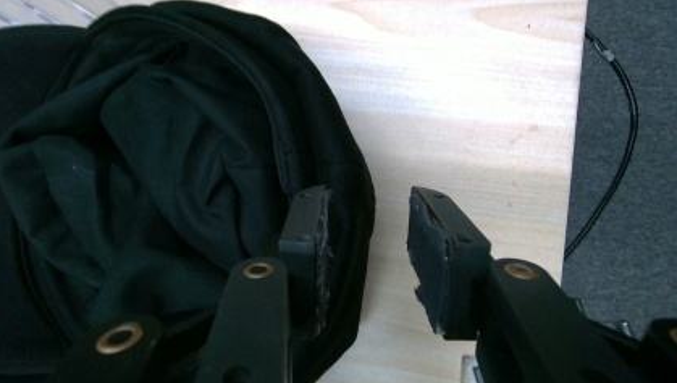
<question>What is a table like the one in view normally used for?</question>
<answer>Holding things or working on</answer>
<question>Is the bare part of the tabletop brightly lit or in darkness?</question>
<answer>Brightly lit</answer>
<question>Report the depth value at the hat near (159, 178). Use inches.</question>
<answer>7.0in.</answer>
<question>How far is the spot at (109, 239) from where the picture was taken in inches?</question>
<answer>7.3in.</answer>
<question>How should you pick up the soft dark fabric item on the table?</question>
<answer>Pinch a fold or edge of the fabric between your fingers and lift it gently.</answer>
